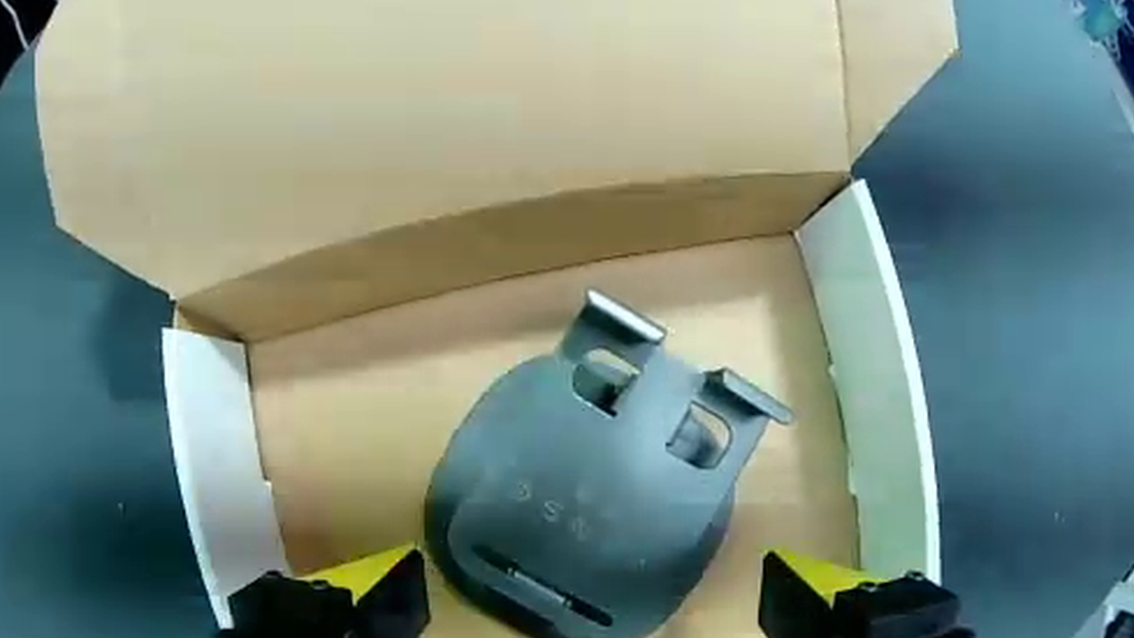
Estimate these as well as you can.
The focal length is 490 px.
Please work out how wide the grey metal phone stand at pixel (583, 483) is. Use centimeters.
Approx. 7.5 cm.
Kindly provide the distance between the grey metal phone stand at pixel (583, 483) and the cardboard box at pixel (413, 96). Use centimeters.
Approx. 9.7 cm.
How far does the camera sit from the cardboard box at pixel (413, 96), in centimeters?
Approx. 8.5 cm.
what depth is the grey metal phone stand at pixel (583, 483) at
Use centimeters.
Approx. 11.8 cm.
